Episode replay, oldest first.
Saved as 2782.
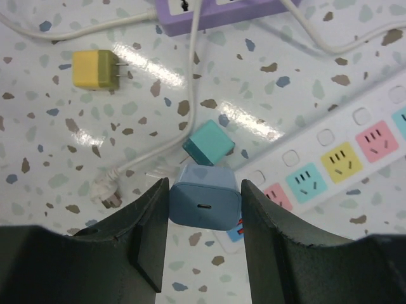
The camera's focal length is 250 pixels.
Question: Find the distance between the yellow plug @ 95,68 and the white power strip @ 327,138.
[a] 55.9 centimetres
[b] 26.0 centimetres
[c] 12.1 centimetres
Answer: b

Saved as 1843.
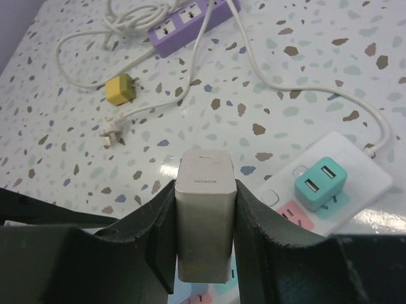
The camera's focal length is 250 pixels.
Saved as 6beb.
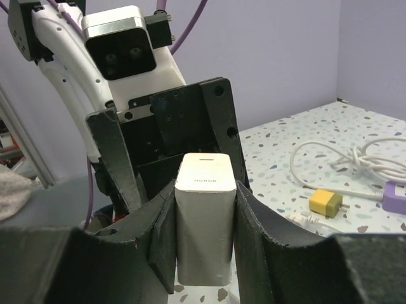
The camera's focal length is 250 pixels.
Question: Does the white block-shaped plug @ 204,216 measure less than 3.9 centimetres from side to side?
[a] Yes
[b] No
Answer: a

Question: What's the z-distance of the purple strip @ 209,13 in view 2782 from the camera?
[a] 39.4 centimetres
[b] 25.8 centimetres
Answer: b

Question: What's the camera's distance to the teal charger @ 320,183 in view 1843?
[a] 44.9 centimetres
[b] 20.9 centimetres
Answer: b

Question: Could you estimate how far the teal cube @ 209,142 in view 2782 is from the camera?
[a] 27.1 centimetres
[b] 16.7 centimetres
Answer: a

